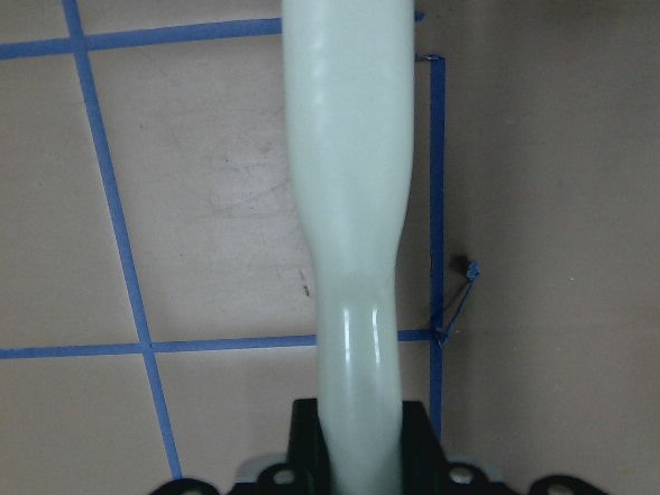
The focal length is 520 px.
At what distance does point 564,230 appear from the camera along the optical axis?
38.8 cm

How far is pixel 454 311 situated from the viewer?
415 millimetres

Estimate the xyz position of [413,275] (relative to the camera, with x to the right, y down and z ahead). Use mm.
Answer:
(65, 22, 405)

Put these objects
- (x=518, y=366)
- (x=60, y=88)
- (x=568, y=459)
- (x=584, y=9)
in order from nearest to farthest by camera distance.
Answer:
(x=584, y=9)
(x=60, y=88)
(x=518, y=366)
(x=568, y=459)

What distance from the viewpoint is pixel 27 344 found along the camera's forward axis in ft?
1.444

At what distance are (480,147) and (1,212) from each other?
0.363 meters

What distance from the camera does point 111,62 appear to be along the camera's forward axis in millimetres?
355

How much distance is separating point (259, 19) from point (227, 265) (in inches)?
7.10

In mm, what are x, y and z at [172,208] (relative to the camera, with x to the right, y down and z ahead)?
(-119, -30, 392)

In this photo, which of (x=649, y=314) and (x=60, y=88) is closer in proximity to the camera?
(x=60, y=88)

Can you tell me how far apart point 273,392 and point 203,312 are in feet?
0.307

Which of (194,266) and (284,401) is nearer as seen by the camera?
(194,266)

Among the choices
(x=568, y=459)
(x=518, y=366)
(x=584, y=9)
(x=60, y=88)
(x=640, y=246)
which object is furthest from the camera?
(x=568, y=459)

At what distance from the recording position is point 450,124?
362 millimetres

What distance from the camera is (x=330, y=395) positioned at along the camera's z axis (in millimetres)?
147

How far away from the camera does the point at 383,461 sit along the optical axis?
0.145 meters

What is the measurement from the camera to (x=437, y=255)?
1.307 feet

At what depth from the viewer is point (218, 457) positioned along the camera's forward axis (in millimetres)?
477

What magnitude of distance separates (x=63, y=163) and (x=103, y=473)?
0.970 feet

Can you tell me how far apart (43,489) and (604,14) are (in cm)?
61.7

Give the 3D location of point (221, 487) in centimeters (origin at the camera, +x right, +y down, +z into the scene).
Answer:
(-10.2, 22.6, 48.9)

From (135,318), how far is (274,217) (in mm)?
148

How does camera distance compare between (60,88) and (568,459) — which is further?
(568,459)
